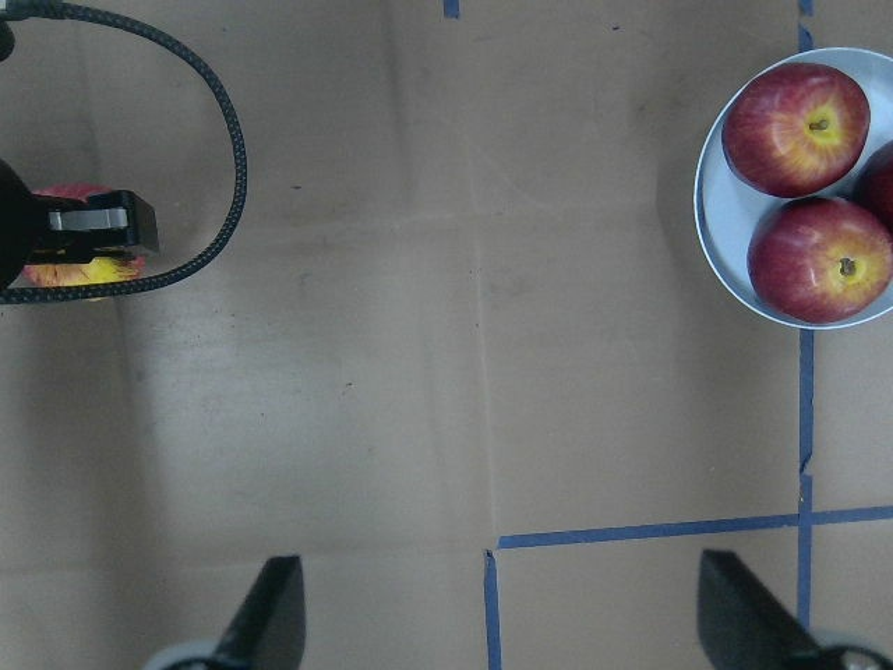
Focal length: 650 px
> What's the remaining forward stroke to the darker apple at pixel (796,131)?
A) 57.2 cm B) 22.8 cm C) 36.2 cm D) 14.4 cm
B)
> How far left or right should I steer the arm to line up with the darker apple at pixel (796,131)?
A) 18.4 cm right B) 18.4 cm left
A)
> Tell me the up/down offset of the darker apple at pixel (796,131) relative to the end effector's line of sight in the wrist image.
A) 15.3 cm down B) 15.3 cm up
B)
